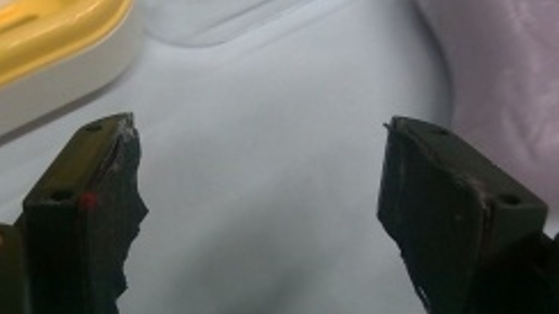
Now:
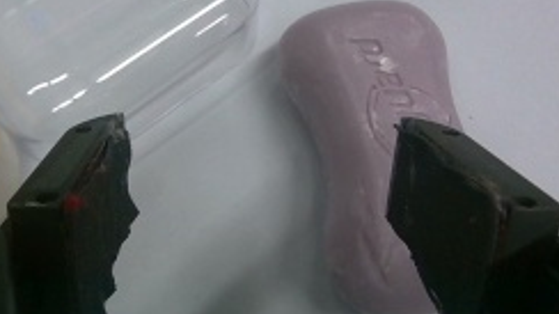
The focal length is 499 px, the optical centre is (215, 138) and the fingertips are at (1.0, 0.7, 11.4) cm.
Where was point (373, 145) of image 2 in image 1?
[521, 32]
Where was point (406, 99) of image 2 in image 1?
out of view
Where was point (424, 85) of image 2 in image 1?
out of view
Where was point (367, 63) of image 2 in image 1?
out of view
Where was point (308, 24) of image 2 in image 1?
out of view
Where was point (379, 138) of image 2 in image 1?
[526, 27]
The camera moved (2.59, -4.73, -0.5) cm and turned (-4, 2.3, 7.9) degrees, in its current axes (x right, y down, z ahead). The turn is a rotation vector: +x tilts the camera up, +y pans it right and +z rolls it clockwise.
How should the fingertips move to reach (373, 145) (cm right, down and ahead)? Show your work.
Same point in image 1: (521, 32)
Lens distortion: small
Without the rotation = (521, 32) rotated by (4, -2.3, -7.9) degrees = (480, -42)
Disparity in y = -42 - 145 = -187 px
Pixels from centre = -42 - 138 = -180 px
Depth = (focal length · move down - pixels from centre · move ahead) / disparity = (499 · (-4.73) - (-180) · (-0.5)) / (-187) = (-2360.27 - 90) / (-187) = -2450.27 / (-187) = 13.1 cm
Right of the camera = (x - centre x) · depth / focal length = (373 - 215) · 13.1 / 499 = 4.1 cm
Down from the camera = (y - centre y) · depth / focal length = (145 - 138) · 13.1 / 499 = 0.2 cm
Offset = (right, down, depth) - fingertips = (4.1, 0.2, 13.1) - (1.0, 0.7, 11.4) = (3.1, -0.5, 1.7) cm
Between the fingers? no
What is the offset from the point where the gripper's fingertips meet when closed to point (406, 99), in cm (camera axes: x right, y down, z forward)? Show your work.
Same point in image 1: out of view, so can't triangulate
Depth by eye ≈ 13.4 cm
Right of the camera = (x - centre x) · depth / focal length = (406 - 215) · 13.4 / 499 = 5.1 cm
Down from the camera = (y - centre y) · depth / focal length = (99 - 138) · 13.4 / 499 = -1.0 cm
Offset = (right, down, depth) - fingertips = (5.1, -1.0, 13.4) - (1.0, 0.7, 11.4) = (4.1, -1.7, 2.0) cm
Between the fingers? no
